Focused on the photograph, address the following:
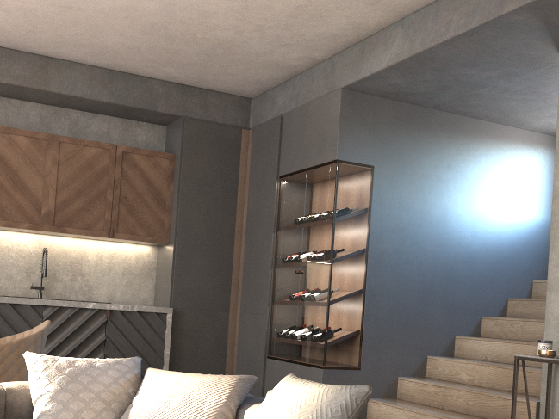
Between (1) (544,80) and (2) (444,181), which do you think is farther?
(2) (444,181)

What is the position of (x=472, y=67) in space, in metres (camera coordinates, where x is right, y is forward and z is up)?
(1.33, 5.39, 0.97)

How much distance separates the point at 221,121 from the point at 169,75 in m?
0.69

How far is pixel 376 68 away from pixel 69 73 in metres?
2.83

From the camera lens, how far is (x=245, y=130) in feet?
24.7

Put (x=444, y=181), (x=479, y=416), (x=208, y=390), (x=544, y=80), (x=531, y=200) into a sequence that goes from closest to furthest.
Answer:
(x=208, y=390) < (x=479, y=416) < (x=544, y=80) < (x=444, y=181) < (x=531, y=200)

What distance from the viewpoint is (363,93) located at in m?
6.15

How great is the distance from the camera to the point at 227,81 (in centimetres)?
713

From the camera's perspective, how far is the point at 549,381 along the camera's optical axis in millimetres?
4631

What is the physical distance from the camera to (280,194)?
6.83m

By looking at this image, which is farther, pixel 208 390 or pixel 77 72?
pixel 77 72

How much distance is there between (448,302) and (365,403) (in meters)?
4.37

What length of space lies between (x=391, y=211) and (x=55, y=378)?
3652mm

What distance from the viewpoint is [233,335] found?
7.28 m

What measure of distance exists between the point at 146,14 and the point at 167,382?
3.34m

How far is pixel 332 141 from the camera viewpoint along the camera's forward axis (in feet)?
20.0

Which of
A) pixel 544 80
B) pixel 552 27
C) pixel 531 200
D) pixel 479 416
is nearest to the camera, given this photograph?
pixel 552 27

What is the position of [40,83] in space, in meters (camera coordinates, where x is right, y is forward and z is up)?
(-2.06, 6.73, 1.07)

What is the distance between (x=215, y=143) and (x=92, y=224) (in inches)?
55.3

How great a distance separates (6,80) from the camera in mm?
6603

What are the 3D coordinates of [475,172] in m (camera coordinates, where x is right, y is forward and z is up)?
(1.68, 6.59, 0.31)

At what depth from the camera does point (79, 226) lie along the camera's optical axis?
6888 mm

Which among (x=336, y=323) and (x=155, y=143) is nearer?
(x=336, y=323)
